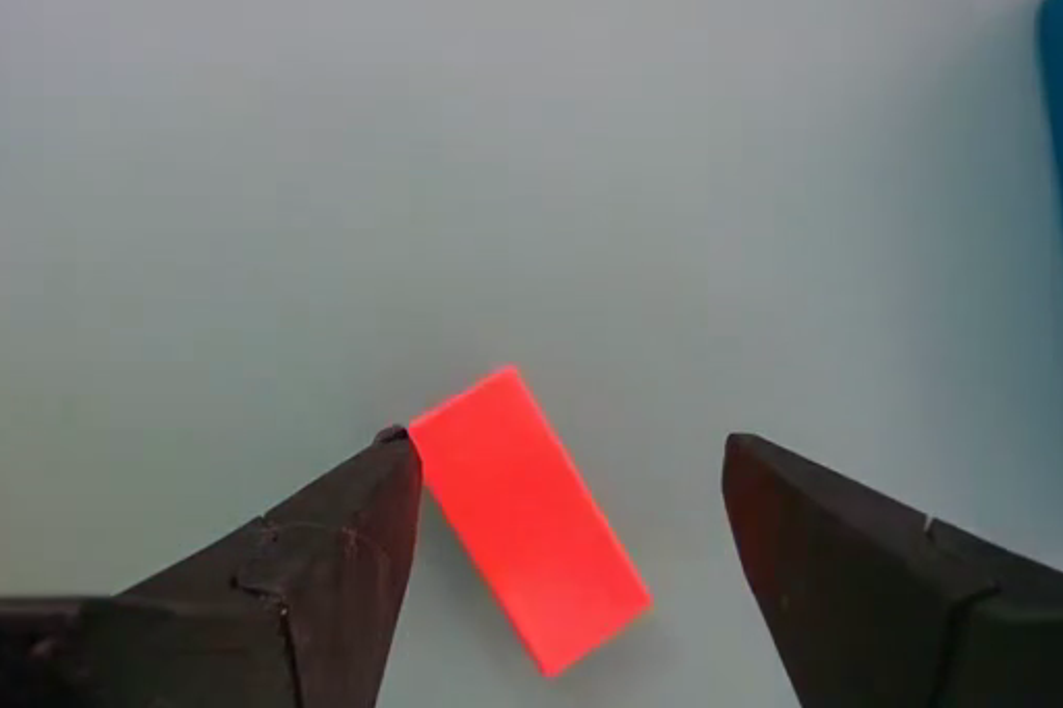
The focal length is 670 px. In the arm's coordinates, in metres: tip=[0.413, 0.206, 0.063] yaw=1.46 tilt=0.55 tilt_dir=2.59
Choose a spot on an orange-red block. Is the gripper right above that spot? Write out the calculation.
Orange-red block: pixel (526, 518)
Where the gripper would land: (527, 455)
Error right in the picture ≈ 0.000 m
Error up in the picture ≈ -0.013 m
Picture right, in the arm's axes = (cos(yaw), sin(yaw)) = (cos(1.46), sin(1.46)) = (0.111, 0.994)
Picture up, in the arm's axes = (-sin(yaw), cos(yaw)) = (-0.994, 0.111)
Move = error right × picture right + error up × picture up = 0.000 × (0.111, 0.994) + (-0.013) × (-0.994, 0.111) = (0.013, -0.001) m
Goal = tip + move = (0.413, 0.206) + (0.013, -0.001) = (0.426, 0.205) m
Length of the move = √(0.013² + (-0.001)²) = 0.013 m
Lined up (within 0.02 m)? 0.013 < 0.02, so yes
